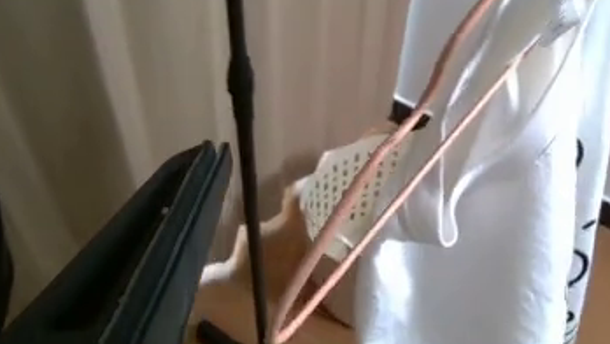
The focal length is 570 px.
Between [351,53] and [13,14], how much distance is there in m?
0.918

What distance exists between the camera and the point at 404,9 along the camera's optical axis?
1.703 m

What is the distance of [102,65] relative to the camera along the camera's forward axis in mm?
946

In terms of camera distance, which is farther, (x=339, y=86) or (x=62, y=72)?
(x=339, y=86)

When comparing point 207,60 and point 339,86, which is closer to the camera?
point 207,60

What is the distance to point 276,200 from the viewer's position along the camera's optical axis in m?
1.610

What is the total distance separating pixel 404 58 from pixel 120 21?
3.489 feet

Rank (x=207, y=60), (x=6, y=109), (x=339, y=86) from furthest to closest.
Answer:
(x=339, y=86)
(x=207, y=60)
(x=6, y=109)

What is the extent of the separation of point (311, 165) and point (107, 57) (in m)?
0.823

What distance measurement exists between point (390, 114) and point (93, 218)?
1110mm

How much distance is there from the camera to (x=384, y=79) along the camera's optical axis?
181.7 cm

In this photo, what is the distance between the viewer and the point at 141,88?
1.079 m

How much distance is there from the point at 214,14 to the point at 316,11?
1.061 feet

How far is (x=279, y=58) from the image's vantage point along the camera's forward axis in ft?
4.300

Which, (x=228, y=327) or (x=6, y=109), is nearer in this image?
(x=6, y=109)

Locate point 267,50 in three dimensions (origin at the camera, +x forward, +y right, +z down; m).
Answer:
(1.260, -0.075, -0.262)

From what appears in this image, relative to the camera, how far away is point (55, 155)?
0.993 m

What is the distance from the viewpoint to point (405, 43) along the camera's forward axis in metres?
1.794

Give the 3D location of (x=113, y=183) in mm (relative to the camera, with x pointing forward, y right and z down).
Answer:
(1109, -342, 21)

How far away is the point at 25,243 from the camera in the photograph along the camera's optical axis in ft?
3.372

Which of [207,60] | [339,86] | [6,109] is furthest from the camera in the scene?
[339,86]

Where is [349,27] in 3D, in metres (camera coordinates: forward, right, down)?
(1.508, 0.122, -0.380)

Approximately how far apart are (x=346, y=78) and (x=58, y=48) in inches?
33.94
